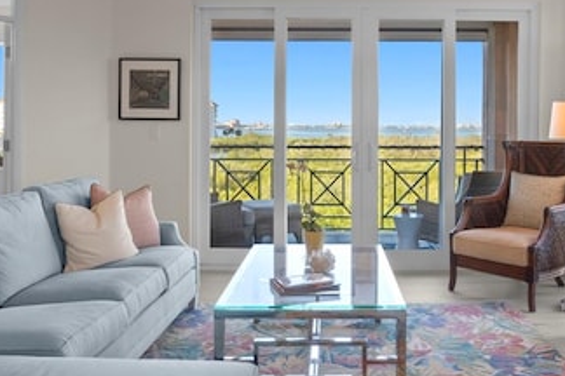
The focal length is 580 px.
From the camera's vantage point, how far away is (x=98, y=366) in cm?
196

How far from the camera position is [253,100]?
196 inches

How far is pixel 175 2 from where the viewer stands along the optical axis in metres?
4.85

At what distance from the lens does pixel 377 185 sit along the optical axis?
4898mm

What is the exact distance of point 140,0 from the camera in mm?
4888

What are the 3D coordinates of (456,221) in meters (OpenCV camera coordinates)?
(1.48, 0.28, 4.84)

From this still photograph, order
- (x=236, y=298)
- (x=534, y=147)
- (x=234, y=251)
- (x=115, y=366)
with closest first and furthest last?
(x=115, y=366), (x=236, y=298), (x=534, y=147), (x=234, y=251)

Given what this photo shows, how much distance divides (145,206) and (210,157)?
142 centimetres

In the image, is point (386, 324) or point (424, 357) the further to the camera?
point (386, 324)

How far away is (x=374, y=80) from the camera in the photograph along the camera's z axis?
479 centimetres

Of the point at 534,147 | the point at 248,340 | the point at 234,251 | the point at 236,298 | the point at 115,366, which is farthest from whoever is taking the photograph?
the point at 234,251

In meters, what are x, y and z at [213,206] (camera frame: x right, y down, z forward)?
(-0.58, 0.14, 5.17)

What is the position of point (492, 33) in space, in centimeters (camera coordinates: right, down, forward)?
(181, -133, 472)

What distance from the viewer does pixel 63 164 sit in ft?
15.9

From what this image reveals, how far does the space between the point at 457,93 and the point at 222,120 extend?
6.69 ft

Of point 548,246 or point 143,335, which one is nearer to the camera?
point 143,335

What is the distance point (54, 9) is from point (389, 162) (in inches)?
117

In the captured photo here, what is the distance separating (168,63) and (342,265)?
259 centimetres

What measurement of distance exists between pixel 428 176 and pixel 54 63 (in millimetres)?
3182

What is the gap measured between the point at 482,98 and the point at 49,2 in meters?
3.61

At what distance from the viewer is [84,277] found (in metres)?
3.01

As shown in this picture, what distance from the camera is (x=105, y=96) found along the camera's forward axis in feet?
16.4

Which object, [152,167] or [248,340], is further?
[152,167]
